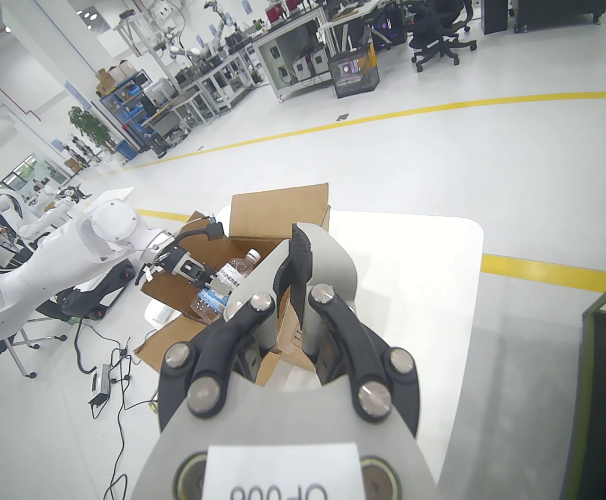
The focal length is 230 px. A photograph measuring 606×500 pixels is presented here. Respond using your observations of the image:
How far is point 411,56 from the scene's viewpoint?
8.887 feet

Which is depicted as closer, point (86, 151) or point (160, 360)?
point (160, 360)

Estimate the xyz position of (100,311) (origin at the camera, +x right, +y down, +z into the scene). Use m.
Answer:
(-1.797, 0.646, 2.029)

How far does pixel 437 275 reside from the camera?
483 millimetres

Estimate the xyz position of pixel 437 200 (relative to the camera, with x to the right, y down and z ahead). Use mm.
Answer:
(887, -257, 1362)

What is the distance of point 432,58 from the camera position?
7.603ft

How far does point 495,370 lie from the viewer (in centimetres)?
79.1

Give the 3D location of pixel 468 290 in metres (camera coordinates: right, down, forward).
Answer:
(0.353, 0.100, 0.439)

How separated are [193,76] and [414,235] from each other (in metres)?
5.195

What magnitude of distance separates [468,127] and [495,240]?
104.0 centimetres

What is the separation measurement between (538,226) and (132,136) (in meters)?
6.284

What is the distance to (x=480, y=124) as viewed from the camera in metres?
1.553

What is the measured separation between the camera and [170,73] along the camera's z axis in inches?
167.63

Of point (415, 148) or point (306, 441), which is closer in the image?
point (306, 441)

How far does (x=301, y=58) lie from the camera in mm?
3084

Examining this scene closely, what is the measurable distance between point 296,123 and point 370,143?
1320mm

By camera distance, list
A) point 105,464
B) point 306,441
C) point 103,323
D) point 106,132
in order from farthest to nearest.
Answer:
point 106,132 → point 103,323 → point 105,464 → point 306,441

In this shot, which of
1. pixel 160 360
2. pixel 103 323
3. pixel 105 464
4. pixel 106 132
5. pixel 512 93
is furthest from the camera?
pixel 106 132

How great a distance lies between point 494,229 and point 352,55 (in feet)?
7.866

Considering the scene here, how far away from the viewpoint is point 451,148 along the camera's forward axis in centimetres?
154.9

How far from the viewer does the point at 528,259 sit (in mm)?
959

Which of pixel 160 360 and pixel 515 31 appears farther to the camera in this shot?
pixel 515 31

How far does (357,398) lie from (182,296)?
1.843ft
